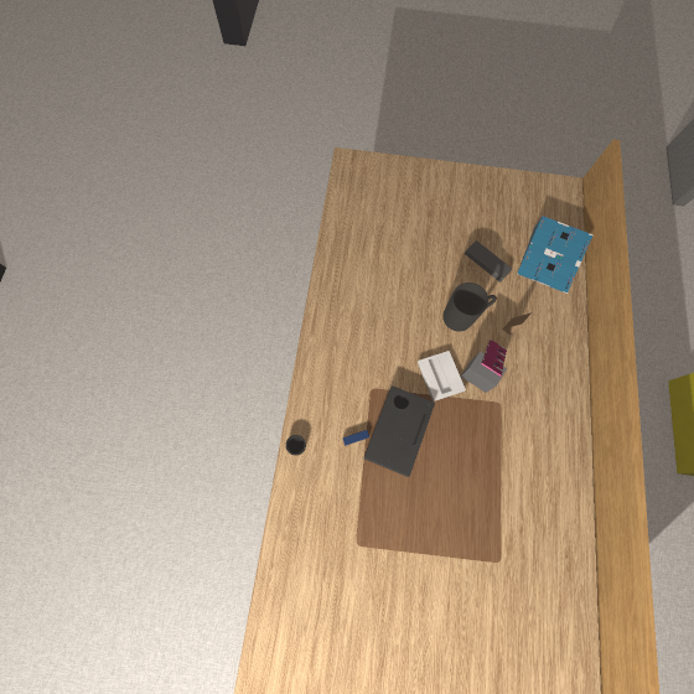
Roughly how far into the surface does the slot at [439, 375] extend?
1.1 centimeters

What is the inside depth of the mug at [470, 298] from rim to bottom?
11.8 centimeters

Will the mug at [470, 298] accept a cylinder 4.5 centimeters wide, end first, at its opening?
Yes

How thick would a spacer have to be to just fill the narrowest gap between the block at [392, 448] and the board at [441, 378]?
1.1 centimeters

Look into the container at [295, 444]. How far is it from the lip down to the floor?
2.3 centimeters

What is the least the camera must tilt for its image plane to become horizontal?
18°

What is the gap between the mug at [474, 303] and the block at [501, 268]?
10.2 centimeters

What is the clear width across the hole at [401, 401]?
4.0 centimeters

